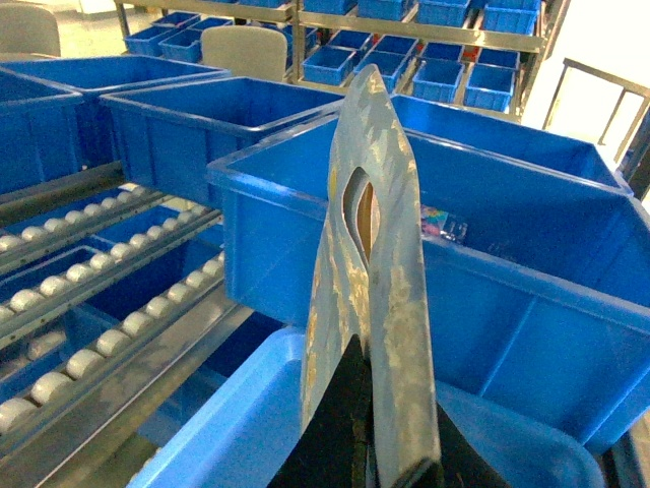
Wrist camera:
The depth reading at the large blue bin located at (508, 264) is 338 mm.
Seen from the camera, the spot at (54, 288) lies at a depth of 513 mm.
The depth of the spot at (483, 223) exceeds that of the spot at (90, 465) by 323 mm.
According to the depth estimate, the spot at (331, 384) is 75 mm from the camera.
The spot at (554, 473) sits 367 mm from the camera.
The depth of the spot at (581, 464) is 356 mm.
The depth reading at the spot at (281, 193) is 382 mm.
